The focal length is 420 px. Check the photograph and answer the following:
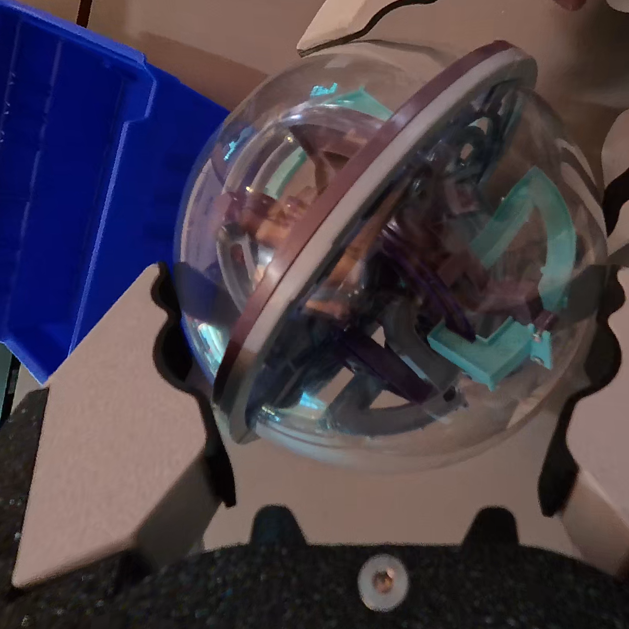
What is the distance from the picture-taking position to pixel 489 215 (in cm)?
10.5

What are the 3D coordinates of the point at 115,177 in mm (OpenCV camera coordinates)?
(-104, -76, 248)

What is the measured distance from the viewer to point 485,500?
232 millimetres

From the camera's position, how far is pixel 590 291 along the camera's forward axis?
0.114 m

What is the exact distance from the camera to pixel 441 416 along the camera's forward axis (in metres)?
0.112

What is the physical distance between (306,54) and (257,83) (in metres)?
0.196

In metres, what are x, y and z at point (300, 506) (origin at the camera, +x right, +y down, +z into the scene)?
(-0.006, 0.136, 0.318)

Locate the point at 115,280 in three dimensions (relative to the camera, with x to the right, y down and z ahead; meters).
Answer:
(-0.117, -0.023, 0.282)

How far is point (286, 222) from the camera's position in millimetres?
109

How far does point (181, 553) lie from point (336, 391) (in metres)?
0.050

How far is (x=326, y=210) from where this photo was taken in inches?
3.46

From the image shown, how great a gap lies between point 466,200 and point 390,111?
1.18 inches

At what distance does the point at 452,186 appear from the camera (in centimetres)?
10.1

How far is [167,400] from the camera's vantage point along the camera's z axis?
8.6 cm

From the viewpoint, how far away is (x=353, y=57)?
4.56 inches
